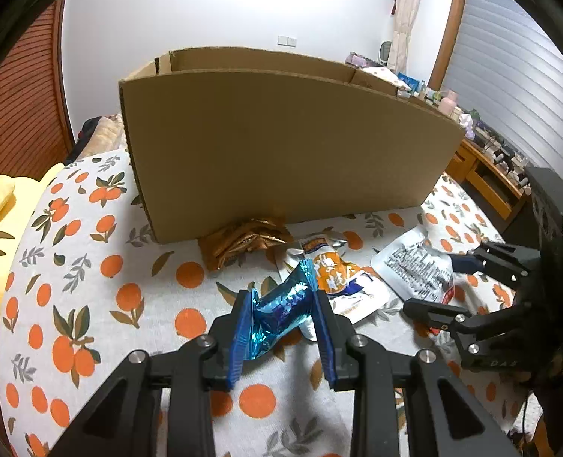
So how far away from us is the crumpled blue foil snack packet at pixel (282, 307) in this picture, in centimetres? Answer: The range from the camera to the crumpled blue foil snack packet at pixel (282, 307) is 11.1 centimetres.
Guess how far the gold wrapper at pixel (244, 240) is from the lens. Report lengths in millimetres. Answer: From where the picture was taken, the gold wrapper at pixel (244, 240) is about 153 millimetres away.
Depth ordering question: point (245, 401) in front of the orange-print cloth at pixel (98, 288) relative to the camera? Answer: Yes.
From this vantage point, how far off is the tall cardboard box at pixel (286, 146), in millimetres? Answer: Relative to the camera, the tall cardboard box at pixel (286, 146) sits at a depth of 133 millimetres.
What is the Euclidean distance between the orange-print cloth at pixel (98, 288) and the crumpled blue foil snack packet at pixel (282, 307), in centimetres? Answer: The distance separating the orange-print cloth at pixel (98, 288) and the crumpled blue foil snack packet at pixel (282, 307) is roughly 13.3 centimetres.
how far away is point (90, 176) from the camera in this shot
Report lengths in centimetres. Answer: From the viewpoint of this photo, point (90, 176) is 20.1 centimetres away.
